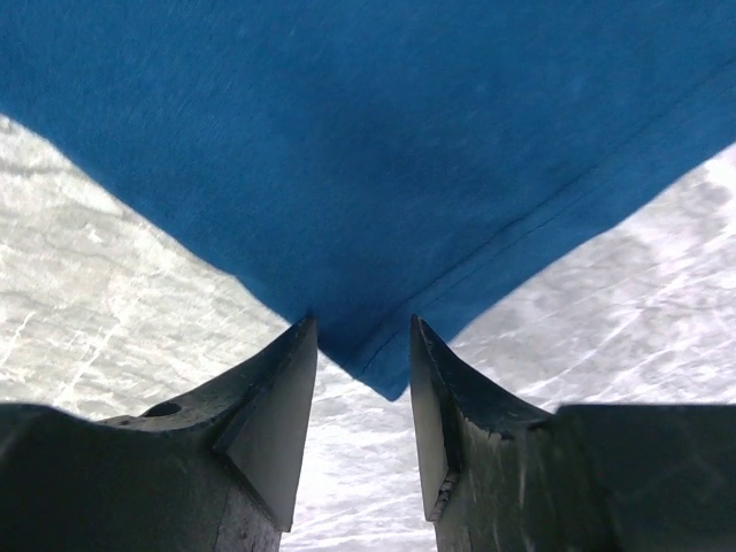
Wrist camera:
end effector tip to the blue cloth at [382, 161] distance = 6 cm
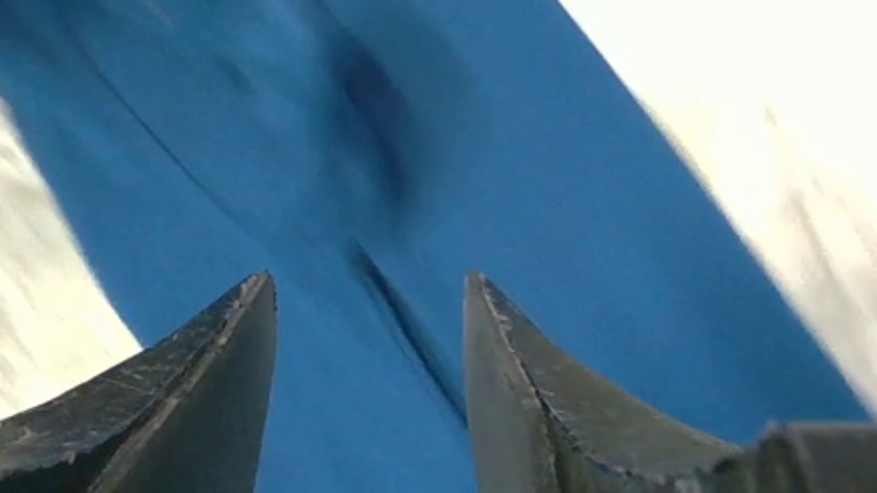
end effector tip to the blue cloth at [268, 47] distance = 18 cm
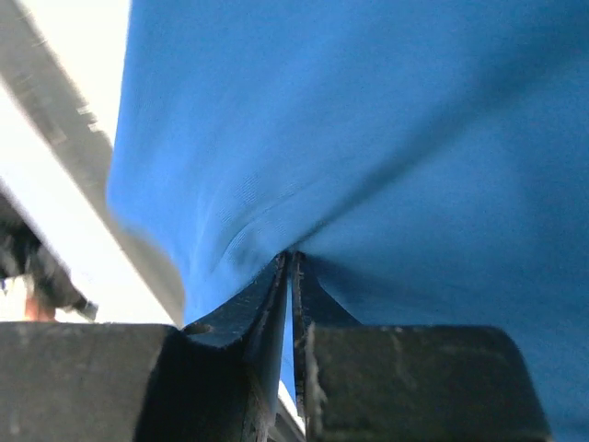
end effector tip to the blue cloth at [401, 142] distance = 7 cm
